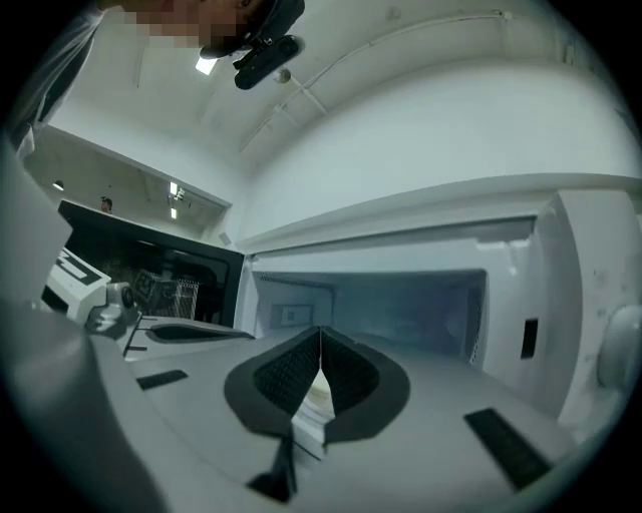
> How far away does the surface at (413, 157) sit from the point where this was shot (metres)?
approx. 0.671 m
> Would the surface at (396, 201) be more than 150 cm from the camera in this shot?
no
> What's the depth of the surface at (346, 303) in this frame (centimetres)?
approx. 39.4 cm
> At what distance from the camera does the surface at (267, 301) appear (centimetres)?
approx. 26.8 cm
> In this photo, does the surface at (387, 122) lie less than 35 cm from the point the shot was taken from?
no
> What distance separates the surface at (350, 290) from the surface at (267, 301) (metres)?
approx. 0.218 m
